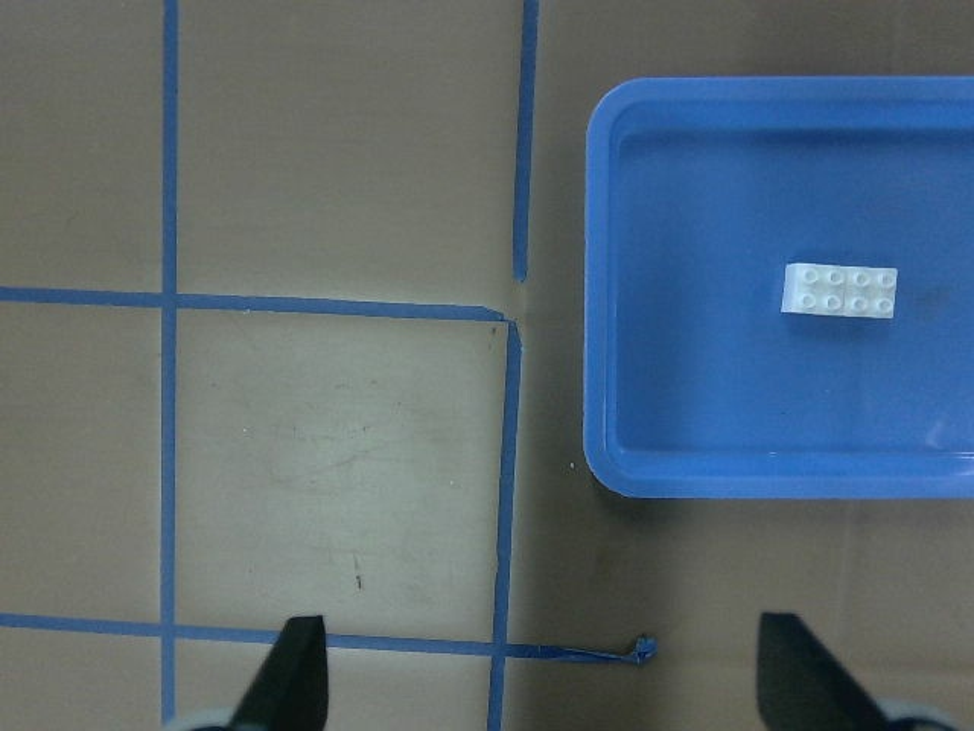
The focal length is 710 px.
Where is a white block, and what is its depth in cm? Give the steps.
Location: (833, 290)
Edge pixels: (784, 287), (893, 294)
Span in pixels = √((893 − 784)² + (294 − 287)²) = 109 px
Actual span ≈ 6.8 cm
Distance from the camera = focal length × actual span / span in pixels = 710 × 6.8 / 109 = 44.3 cm
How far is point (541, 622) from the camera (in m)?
0.50
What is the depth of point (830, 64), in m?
0.46
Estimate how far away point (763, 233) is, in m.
0.47
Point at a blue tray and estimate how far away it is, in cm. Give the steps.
Location: (725, 181)
Edge pixels: (779, 78), (779, 495)
Span in pixels = 495 − 78 = 417 px
Actual span ≈ 26.2 cm
Distance from the camera = focal length × actual span / span in pixels = 710 × 26.2 / 417 = 44.6 cm
